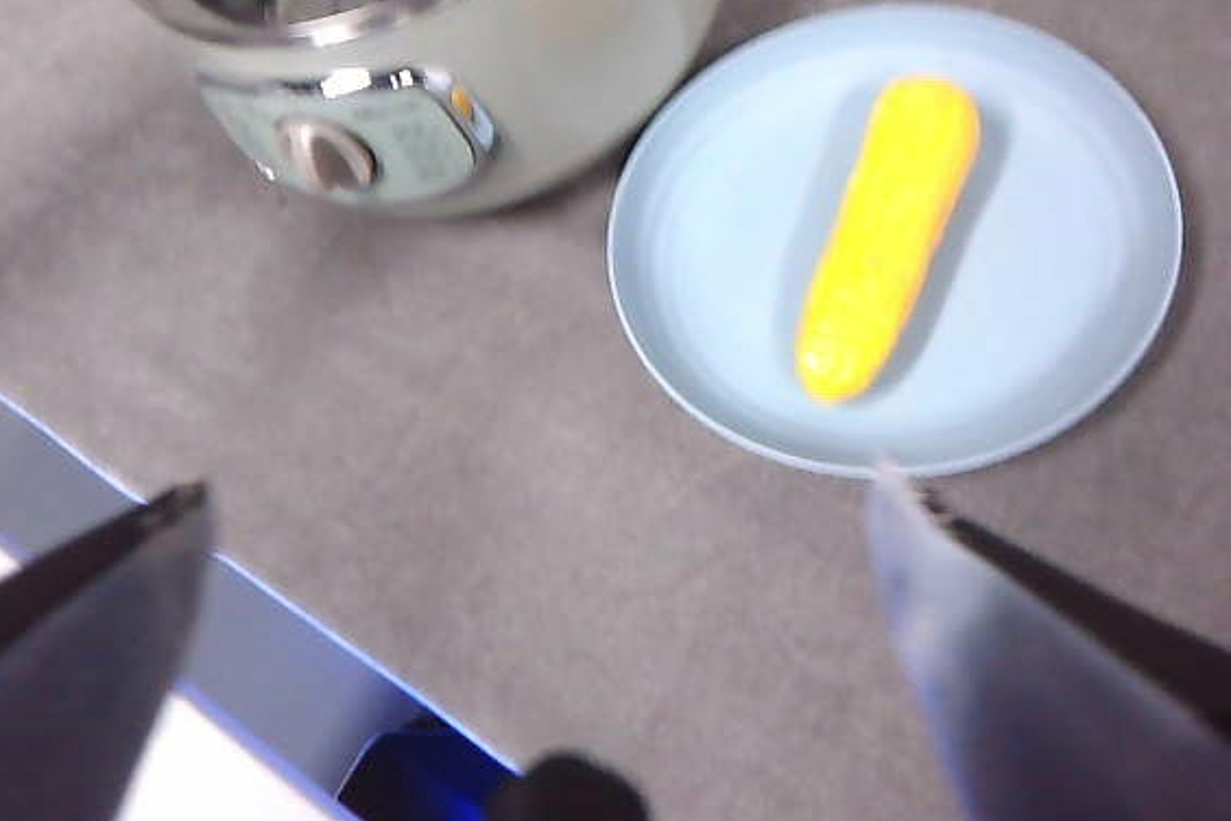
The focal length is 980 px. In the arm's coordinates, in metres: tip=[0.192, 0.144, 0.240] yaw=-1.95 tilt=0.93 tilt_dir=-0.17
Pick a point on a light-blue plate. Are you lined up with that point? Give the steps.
Light-blue plate: pixel (1079, 210)
Where the gripper would land if it went straight down: (733, 736)
Gap right in the image ≈ 0.144 m
Gap up in the image ≈ 0.173 m
Image right, in the arm's axes = (cos(yaw), sin(yaw)) = (cos(-1.95), sin(-1.95)) = (-0.370, -0.929)
Image up, in the arm's axes = (-sin(yaw), cos(yaw)) = (0.929, -0.370)
Move = gap right · image right + gap up · image up = 0.144 · (-0.370, -0.929) + 0.173 · (0.929, -0.370) = (0.107, -0.198) m
Goal = tip + move = (0.192, 0.144) + (0.107, -0.198) = (0.299, -0.054) m
Distance to move = √(0.107² + (-0.198)²) = 0.225 m
Lined up (within 0.02 m)? 0.225 ≥ 0.02, so no
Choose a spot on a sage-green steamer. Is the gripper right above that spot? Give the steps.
Sage-green steamer: pixel (577, 36)
Where the gripper would land if it went straight down: (733, 736)
Gap right in the image ≈ -0.025 m
Gap up in the image ≈ 0.225 m
Image right, in the arm's axes = (cos(yaw), sin(yaw)) = (cos(-1.95), sin(-1.95)) = (-0.370, -0.929)
Image up, in the arm's axes = (-sin(yaw), cos(yaw)) = (0.929, -0.370)
Move = gap right · image right + gap up · image up = -0.025 · (-0.370, -0.929) + 0.225 · (0.929, -0.370) = (0.218, -0.060) m
Goal = tip + move = (0.192, 0.144) + (0.218, -0.060) = (0.410, 0.084) m
Distance to move = √(0.218² + (-0.060)²) = 0.226 m
Lined up (within 0.02 m)? 0.226 ≥ 0.02, so no
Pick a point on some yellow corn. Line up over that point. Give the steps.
Yellow corn: pixel (887, 236)
Where the gripper would land if it went straight down: (733, 736)
Gap right in the image ≈ 0.073 m
Gap up in the image ≈ 0.154 m
Image right, in the arm's axes = (cos(yaw), sin(yaw)) = (cos(-1.95), sin(-1.95)) = (-0.370, -0.929)
Image up, in the arm's axes = (-sin(yaw), cos(yaw)) = (0.929, -0.370)
Move = gap right · image right + gap up · image up = 0.073 · (-0.370, -0.929) + 0.154 · (0.929, -0.370) = (0.116, -0.125) m
Goal = tip + move = (0.192, 0.144) + (0.116, -0.125) = (0.308, 0.019) m
Distance to move = √(0.116² + (-0.125)²) = 0.171 m
Lined up already (within 0.02 m)? 0.171 ≥ 0.02, so no
